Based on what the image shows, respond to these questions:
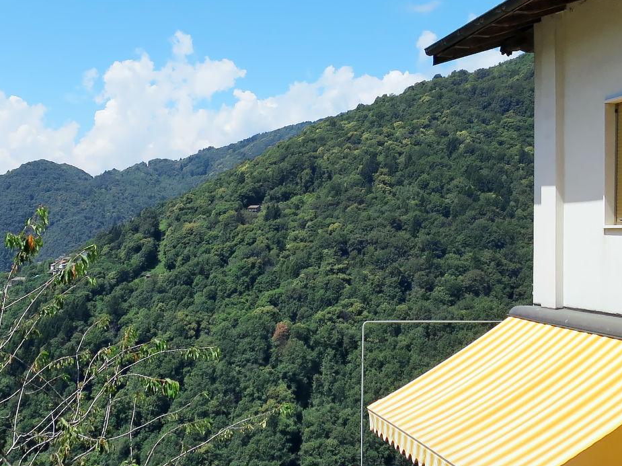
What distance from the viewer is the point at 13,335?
428 inches

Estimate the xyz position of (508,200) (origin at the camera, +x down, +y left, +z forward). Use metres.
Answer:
(-2.63, -15.84, 67.52)

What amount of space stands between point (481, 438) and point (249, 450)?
157 ft

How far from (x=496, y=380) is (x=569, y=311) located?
1345 millimetres

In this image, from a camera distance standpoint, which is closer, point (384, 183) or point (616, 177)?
point (616, 177)

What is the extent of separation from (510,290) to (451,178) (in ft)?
51.5

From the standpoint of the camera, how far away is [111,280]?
7300 centimetres

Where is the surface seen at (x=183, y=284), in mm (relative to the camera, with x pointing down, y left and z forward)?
(4310, 10797, 72676)

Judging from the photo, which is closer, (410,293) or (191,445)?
(191,445)

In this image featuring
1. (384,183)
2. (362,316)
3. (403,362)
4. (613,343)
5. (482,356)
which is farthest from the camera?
(384,183)

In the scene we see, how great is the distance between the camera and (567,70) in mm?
10907

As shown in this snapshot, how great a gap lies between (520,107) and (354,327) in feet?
89.9

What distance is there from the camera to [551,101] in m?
11.1

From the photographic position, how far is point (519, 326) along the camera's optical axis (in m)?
11.6

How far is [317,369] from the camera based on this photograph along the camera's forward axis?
60546mm

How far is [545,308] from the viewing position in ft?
36.7

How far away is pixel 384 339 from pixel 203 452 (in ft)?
141

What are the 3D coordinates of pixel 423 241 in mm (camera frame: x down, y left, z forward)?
(650, -9070, 68118)

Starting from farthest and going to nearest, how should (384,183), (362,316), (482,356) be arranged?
(384,183) > (362,316) > (482,356)

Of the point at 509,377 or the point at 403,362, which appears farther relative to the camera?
the point at 403,362

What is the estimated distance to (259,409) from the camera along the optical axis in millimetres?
12348

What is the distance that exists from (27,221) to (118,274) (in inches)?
2560

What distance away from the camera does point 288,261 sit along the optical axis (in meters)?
70.0
